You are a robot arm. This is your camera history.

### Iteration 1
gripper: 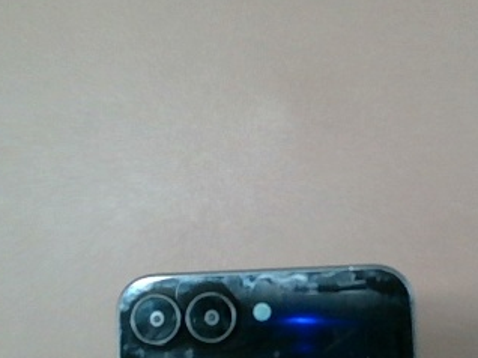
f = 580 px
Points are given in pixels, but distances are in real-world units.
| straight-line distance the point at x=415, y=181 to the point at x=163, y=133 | 0.136m |
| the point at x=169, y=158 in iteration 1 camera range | 0.317m |

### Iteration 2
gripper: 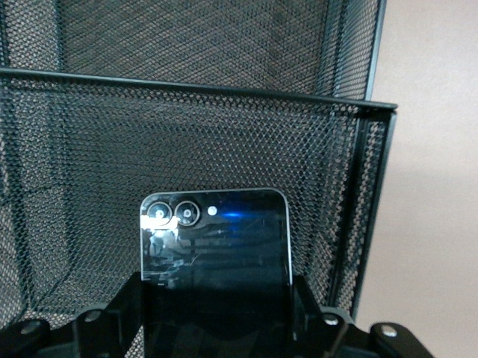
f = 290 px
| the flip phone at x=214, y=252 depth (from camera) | 0.145m |

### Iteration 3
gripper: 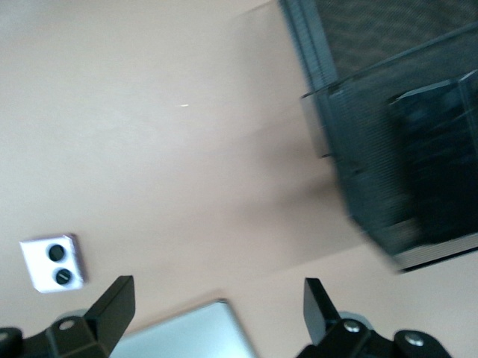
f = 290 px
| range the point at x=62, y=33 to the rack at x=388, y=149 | 0.435m |
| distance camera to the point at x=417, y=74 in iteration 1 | 0.313m |

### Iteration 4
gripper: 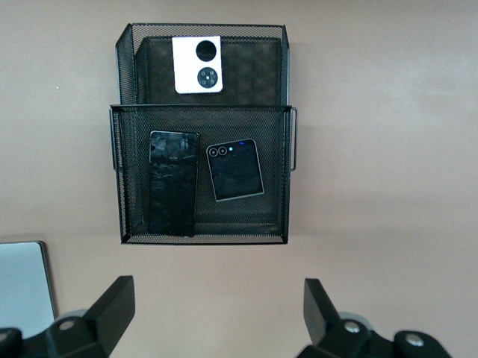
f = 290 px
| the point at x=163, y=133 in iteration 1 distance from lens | 0.320m |
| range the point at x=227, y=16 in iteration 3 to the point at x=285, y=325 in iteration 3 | 0.472m |
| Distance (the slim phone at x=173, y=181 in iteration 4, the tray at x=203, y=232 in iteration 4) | 0.092m |
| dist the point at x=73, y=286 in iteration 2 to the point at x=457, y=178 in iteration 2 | 0.408m |
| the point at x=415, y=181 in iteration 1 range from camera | 0.305m |
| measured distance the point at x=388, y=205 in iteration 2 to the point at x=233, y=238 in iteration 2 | 0.213m |
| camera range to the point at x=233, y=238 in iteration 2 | 0.145m |
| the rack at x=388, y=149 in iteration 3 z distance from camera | 0.283m |
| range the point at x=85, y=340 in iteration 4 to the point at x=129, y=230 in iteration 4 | 0.361m |
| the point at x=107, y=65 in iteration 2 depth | 0.267m |
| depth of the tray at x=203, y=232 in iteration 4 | 0.448m |
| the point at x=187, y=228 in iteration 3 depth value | 0.439m |
